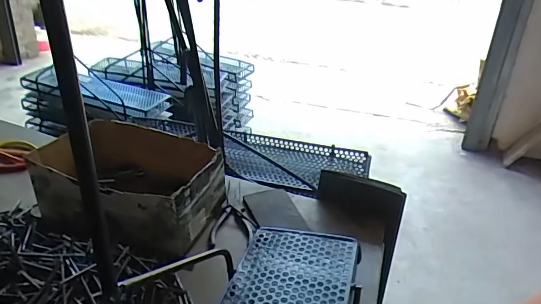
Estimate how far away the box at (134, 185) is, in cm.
73.4
